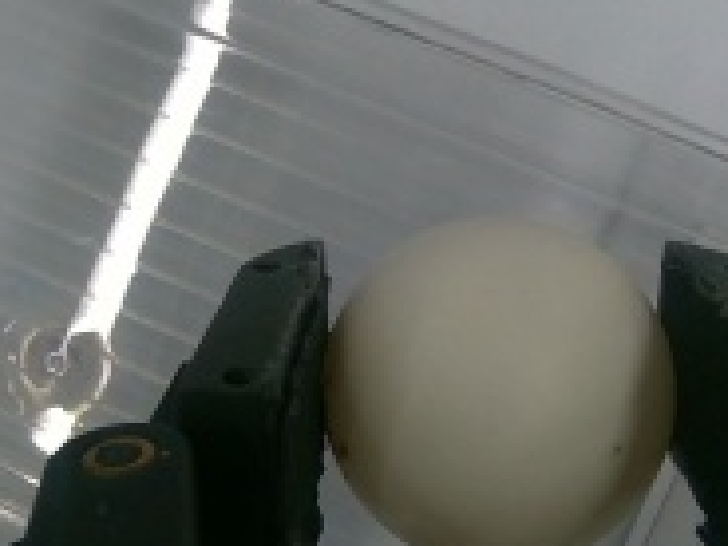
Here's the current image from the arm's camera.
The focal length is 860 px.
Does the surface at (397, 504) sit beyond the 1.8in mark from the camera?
yes
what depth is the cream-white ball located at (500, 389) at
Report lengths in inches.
about 3.0in
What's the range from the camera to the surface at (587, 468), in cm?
about 7.5cm
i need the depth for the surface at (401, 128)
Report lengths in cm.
about 18.2cm
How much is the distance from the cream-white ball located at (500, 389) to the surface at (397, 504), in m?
about 0.015m
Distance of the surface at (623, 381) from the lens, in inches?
about 3.1in
